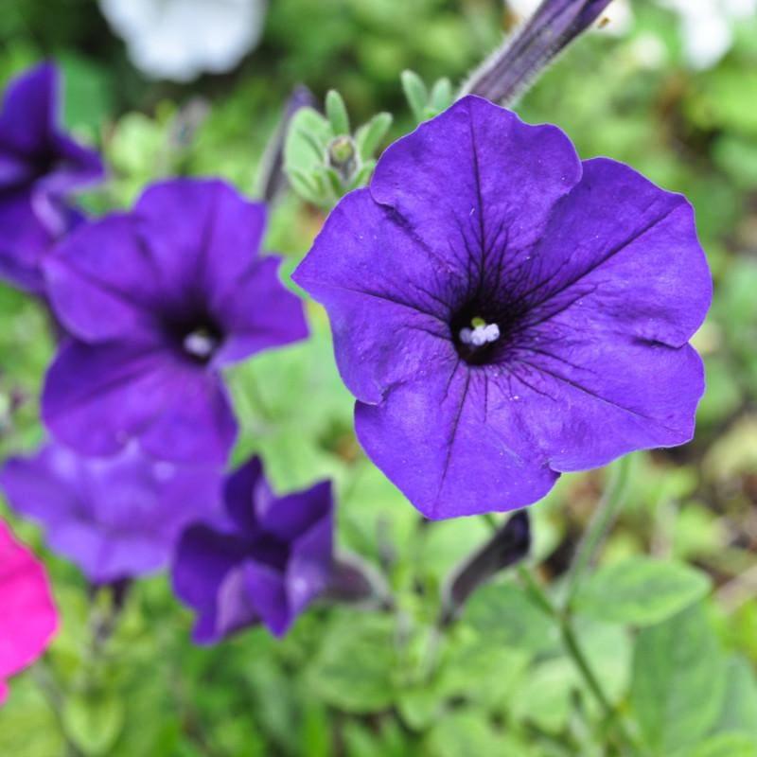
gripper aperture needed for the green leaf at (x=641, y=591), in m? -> About 0.013 m across.
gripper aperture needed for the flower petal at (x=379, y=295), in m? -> About 0.029 m across.
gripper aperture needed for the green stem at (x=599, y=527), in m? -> About 0.003 m across.
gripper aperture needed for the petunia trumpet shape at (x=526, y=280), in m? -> About 0.062 m across.
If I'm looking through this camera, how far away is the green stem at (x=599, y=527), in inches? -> Estimated at 10.9 in.
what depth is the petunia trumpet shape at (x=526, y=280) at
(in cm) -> Depth: 23.9 cm.
